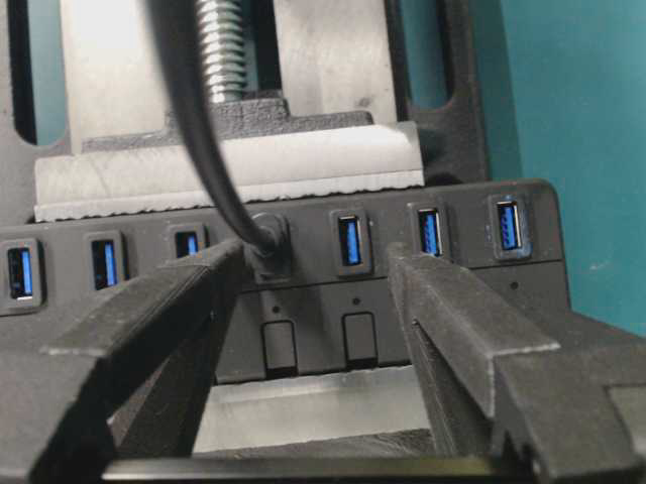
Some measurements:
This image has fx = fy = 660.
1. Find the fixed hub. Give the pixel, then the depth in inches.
(x=304, y=314), 7 inches
